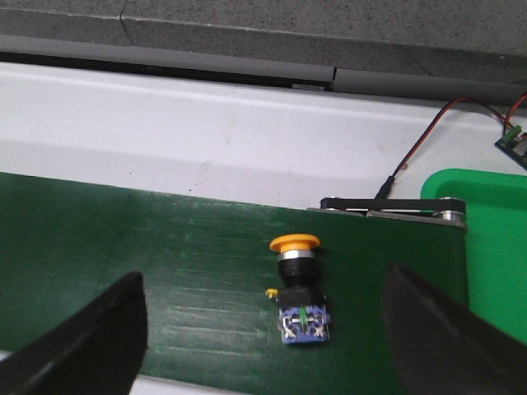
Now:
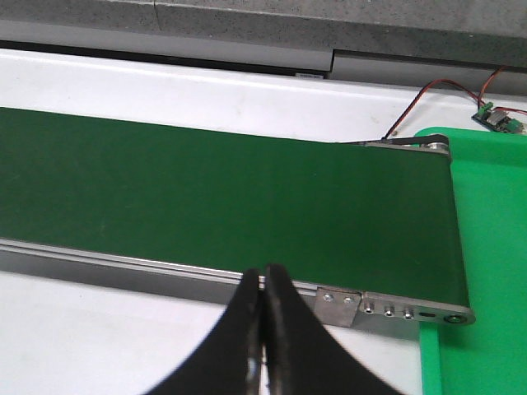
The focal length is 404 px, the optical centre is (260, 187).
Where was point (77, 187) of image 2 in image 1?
[41, 277]
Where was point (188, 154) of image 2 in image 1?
[164, 229]
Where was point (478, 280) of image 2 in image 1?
hidden
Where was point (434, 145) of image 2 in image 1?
[448, 213]
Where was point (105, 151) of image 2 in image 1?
[71, 228]
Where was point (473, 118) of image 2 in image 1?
[496, 144]
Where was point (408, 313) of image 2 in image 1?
out of view
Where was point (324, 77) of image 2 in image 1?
[326, 89]
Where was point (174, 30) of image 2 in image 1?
[148, 45]
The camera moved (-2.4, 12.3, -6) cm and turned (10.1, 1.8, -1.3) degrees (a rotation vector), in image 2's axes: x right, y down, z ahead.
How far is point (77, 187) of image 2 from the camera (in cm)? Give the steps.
Same point in image 1: (41, 277)
Lens distortion: small
Corrected for the turn = (41, 277) rotated by (-10.1, -1.8, 1.3) degrees = (8, 352)
Parallax in y = 352 - 187 = 165 px
Pixels from centre = 352 - 187 = 165 px
Depth = (focal length * move down - pixels from centre * move ahead) / parallax = (404 * 12.3 - 165 * (-6)) / 165 = (4969.2 - (-990)) / 165 = 5959.2 / 165 = 36.1 cm
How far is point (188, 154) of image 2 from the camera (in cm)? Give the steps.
Same point in image 1: (164, 229)
Lens distortion: small
Corrected for the turn = (164, 229) rotated by (-10.1, -1.8, 1.3) degrees = (145, 301)
Parallax in y = 301 - 154 = 147 px
Pixels from centre = 301 - 187 = 114 px
Depth = (focal length * move down - pixels from centre * move ahead) / parallax = (404 * 12.3 - 114 * (-6)) / 147 = (4969.2 - (-684)) / 147 = 5653.2 / 147 = 38.5 cm
